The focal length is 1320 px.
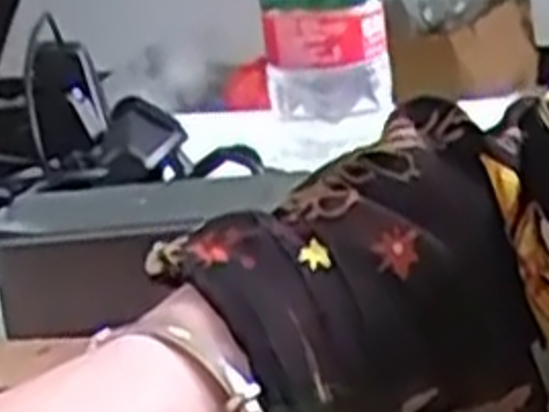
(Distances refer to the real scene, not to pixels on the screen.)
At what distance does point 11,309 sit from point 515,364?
283mm

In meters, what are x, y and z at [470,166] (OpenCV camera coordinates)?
(0.048, -0.010, 0.319)

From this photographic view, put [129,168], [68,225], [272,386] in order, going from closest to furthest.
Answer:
[272,386] → [68,225] → [129,168]

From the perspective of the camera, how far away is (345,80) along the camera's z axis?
0.697 metres

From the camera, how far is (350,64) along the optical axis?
2.257ft

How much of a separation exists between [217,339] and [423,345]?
46 millimetres

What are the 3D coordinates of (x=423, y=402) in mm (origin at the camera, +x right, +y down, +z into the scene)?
(33, 43, 291)

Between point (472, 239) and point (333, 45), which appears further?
point (333, 45)

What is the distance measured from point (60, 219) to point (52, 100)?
19.7 centimetres

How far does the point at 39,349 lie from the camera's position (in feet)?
1.733

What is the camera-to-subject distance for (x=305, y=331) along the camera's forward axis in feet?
0.936

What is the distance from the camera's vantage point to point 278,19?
0.671m

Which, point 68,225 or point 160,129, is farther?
point 160,129

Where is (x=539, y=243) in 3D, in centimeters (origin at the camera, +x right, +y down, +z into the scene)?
(6.3, 0.9, 31.3)

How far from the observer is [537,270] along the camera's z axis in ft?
1.020

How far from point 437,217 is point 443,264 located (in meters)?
0.012

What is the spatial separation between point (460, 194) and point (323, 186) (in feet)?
0.124

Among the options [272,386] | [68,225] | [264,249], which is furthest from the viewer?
[68,225]

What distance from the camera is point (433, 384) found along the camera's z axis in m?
0.294

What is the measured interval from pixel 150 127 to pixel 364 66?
4.59 inches

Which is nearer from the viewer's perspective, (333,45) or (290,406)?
(290,406)

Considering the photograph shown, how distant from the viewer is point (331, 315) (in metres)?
0.291

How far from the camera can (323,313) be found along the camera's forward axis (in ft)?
0.951
